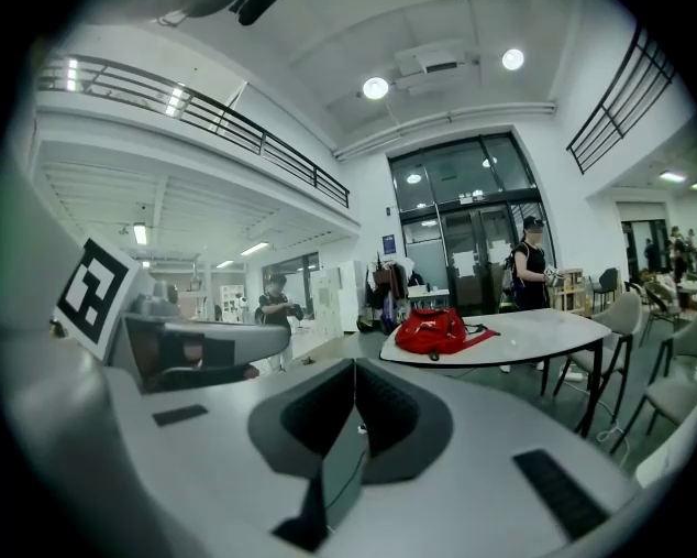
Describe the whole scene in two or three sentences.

This is a large white indoor room with a high ceiling, a railed upper level and tall dark-framed glass doors. A red bag rests on a white table with chairs beside it, and clothes hang on a rack near the doors. A few people are standing in the room, and the gripper's jaws fill the lower part of the view.

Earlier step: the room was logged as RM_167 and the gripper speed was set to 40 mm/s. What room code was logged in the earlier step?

The room was logged as RM_167.

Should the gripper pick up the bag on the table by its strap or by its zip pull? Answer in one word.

Strap

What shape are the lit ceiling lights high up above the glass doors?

Round

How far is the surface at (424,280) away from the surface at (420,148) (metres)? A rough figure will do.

The estimated distance from the surface at (420,148) to the surface at (424,280) is 3.6 meters.

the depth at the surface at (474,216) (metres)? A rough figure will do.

The surface at (474,216) is at a depth of 3.1 meters.

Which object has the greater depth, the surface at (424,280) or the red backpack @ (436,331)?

Of the surface at (424,280) and the red backpack @ (436,331), the camera is farther from the surface at (424,280).

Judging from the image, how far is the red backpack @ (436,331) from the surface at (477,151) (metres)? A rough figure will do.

Going straight from the red backpack @ (436,331) to the surface at (477,151) covers 5.0 meters.

